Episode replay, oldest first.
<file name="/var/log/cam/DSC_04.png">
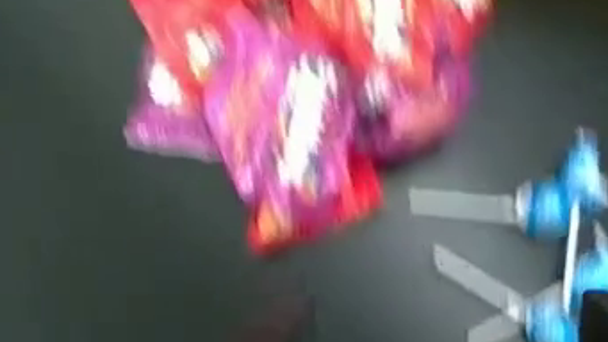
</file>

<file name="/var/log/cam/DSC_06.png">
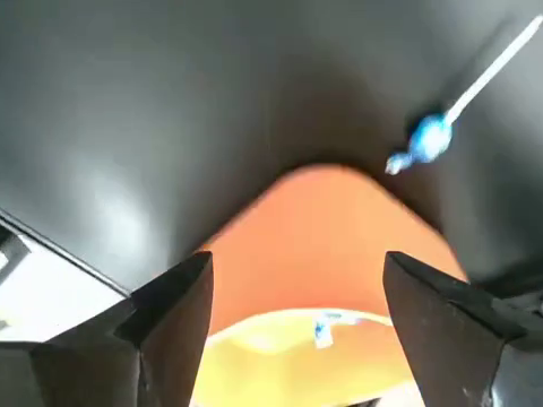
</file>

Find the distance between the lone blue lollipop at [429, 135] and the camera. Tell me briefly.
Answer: About 21.3 centimetres from the camera.
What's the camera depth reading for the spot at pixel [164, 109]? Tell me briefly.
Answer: Roughly 23.0 centimetres from the viewpoint.
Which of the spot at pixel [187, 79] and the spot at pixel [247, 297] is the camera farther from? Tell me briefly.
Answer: The spot at pixel [187, 79], it's more distant.
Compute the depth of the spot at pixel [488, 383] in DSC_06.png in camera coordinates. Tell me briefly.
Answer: Close to 6.5 centimetres.
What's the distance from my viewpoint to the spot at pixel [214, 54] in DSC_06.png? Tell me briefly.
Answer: That's 20.3 centimetres.
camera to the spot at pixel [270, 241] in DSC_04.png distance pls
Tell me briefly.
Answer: Its depth is about 27.9 centimetres.
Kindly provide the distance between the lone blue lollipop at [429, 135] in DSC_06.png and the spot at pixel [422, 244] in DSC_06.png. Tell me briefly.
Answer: About 6.8 centimetres apart.
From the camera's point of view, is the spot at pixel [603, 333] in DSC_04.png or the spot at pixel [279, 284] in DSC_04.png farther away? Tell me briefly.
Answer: My answer is the spot at pixel [279, 284] in DSC_04.png.
